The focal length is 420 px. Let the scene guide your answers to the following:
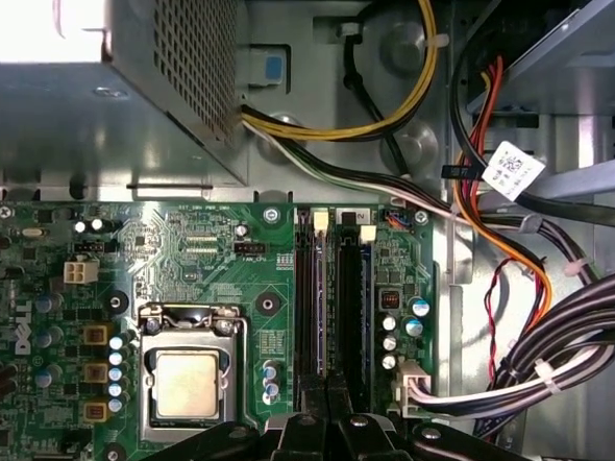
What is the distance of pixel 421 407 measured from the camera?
0.557 feet

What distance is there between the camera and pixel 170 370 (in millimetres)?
193

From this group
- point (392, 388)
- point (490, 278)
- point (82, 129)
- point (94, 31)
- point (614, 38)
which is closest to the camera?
point (94, 31)

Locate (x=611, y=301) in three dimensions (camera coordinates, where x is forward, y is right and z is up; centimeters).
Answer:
(13.6, 9.9, -2.3)

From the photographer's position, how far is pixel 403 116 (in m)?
0.175

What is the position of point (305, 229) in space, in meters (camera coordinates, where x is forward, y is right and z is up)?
(0.196, -0.001, 0.000)

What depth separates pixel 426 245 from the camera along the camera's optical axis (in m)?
0.202

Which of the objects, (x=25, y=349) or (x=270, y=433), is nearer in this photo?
(x=270, y=433)

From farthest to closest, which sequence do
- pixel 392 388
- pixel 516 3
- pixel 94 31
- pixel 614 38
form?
pixel 392 388, pixel 516 3, pixel 614 38, pixel 94 31

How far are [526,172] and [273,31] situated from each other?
6.00 inches

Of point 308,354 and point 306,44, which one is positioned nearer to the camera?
point 308,354

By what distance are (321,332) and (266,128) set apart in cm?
9.6

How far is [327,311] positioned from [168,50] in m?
0.135

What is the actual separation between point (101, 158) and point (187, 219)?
68 millimetres

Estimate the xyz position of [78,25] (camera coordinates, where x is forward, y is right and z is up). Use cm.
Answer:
(6.1, -3.4, 3.1)

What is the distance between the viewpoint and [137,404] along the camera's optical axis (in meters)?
0.196

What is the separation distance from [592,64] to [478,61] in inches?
1.51

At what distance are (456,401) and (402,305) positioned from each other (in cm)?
5.3

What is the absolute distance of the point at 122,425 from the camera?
19.8 centimetres

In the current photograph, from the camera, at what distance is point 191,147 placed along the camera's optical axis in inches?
4.74

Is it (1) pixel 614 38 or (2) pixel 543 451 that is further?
(2) pixel 543 451

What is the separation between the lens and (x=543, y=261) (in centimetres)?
21.6

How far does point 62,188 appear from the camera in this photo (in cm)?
20.9
